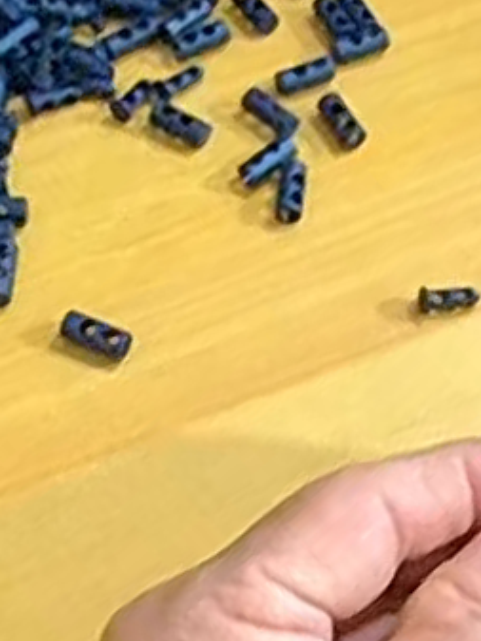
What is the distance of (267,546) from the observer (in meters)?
0.187

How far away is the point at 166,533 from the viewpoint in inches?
11.08

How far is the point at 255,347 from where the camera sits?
311 millimetres

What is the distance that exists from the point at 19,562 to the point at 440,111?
189mm

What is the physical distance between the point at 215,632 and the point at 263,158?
0.189 metres

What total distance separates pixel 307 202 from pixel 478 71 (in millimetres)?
83

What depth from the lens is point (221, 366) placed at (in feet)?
1.007

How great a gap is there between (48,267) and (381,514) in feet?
0.510

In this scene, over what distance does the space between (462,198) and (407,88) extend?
4.5 cm

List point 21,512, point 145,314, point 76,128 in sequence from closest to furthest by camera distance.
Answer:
point 21,512 < point 145,314 < point 76,128

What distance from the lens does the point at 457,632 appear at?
18.5cm

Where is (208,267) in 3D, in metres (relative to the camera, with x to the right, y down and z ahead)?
(-0.009, -0.015, 0.325)

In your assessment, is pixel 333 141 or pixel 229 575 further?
pixel 333 141

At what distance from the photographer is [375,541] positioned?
0.629 ft

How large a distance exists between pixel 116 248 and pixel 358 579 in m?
0.161

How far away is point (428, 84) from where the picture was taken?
0.368 metres

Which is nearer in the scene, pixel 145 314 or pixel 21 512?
pixel 21 512

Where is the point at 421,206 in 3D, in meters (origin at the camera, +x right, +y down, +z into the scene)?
(0.053, -0.034, 0.342)

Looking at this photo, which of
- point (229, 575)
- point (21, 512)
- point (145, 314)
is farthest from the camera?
point (145, 314)

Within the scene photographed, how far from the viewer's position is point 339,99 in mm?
355

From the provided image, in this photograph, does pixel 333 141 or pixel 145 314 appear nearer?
pixel 145 314

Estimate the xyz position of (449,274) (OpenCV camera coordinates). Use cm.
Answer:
(5.9, -1.3, 32.6)

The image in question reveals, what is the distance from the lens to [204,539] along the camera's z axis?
28.1 centimetres
